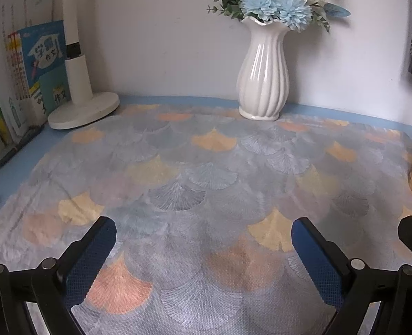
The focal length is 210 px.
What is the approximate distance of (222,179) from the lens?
223 millimetres

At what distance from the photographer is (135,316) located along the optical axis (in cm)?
11.2

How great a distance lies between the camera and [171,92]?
0.431m

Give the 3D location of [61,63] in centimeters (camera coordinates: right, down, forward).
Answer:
(-32.6, -23.1, 35.4)

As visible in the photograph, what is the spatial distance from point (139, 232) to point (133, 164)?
9.6 cm

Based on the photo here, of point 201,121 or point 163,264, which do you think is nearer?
point 163,264

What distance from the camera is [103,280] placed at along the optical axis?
0.129 m

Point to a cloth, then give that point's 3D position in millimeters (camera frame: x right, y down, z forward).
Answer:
[190,189], at (-15, 22, 209)

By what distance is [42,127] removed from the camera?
32.6 centimetres

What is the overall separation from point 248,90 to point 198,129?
102 millimetres

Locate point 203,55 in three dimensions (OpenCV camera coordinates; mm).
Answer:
(-4, -221, 379)

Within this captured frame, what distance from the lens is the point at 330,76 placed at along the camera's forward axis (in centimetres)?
37.9

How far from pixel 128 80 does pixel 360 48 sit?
53.2cm

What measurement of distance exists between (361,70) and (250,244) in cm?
47.2

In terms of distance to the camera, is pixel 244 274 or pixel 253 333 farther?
pixel 244 274

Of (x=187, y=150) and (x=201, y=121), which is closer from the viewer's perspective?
(x=187, y=150)

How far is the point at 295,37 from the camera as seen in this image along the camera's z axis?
340 mm

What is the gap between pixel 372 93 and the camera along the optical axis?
0.381 metres
